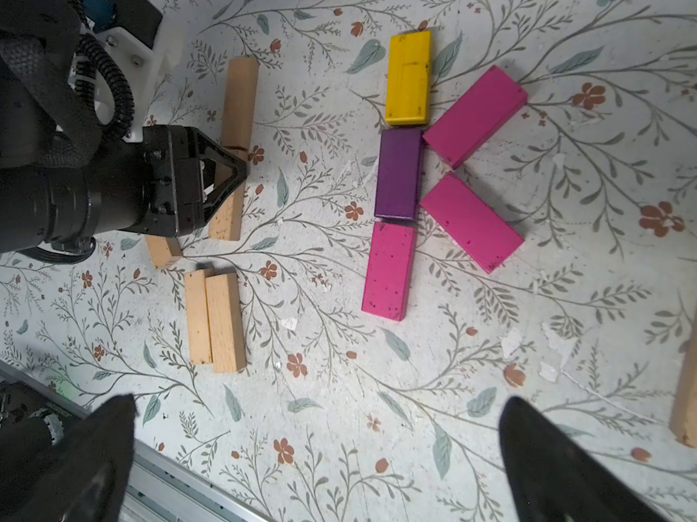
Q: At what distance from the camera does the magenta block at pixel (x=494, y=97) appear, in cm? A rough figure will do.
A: 23 centimeters.
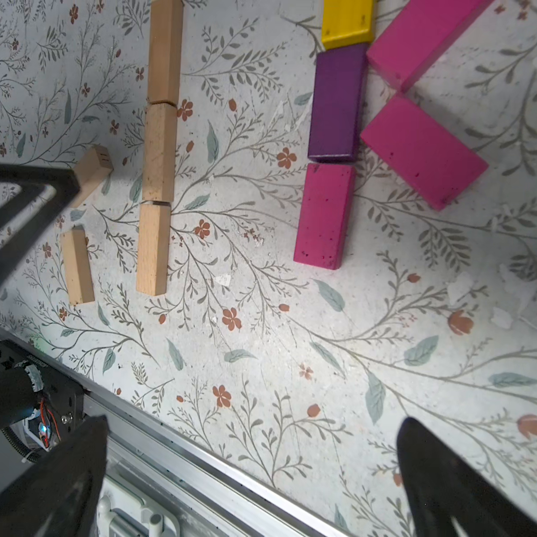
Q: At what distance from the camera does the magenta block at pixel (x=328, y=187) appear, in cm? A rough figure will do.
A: 19 centimeters.
